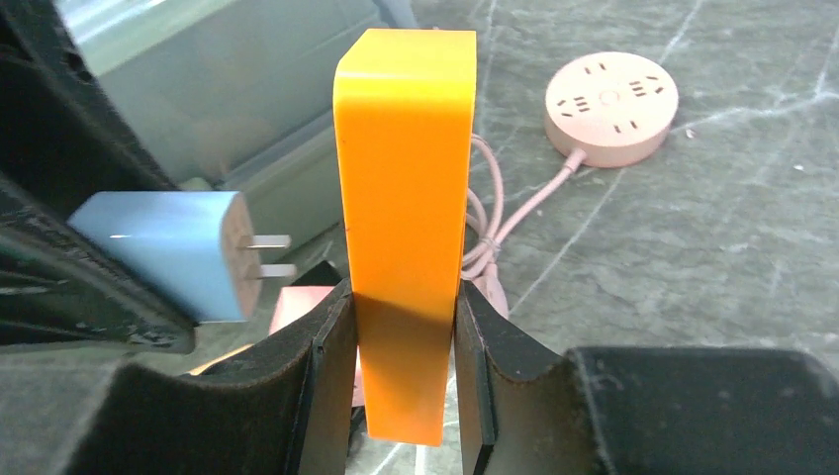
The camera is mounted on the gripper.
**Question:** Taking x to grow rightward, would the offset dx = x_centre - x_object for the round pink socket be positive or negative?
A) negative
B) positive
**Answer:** A

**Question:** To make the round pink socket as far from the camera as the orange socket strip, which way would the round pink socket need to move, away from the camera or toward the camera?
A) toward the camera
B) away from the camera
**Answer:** A

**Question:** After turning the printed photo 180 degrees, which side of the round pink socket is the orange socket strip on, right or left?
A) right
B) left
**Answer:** A

